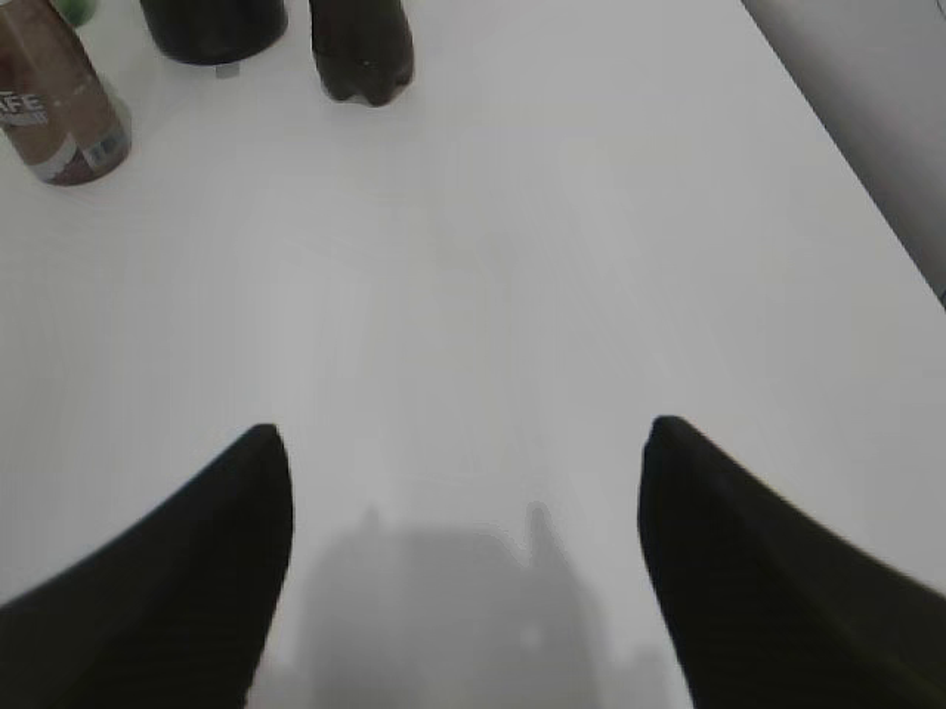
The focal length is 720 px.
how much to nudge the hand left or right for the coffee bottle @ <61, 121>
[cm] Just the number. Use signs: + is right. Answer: -19
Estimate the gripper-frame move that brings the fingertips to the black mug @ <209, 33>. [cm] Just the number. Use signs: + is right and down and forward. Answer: (-15, -5, 37)
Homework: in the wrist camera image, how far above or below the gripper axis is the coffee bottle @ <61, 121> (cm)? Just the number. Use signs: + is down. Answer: -2
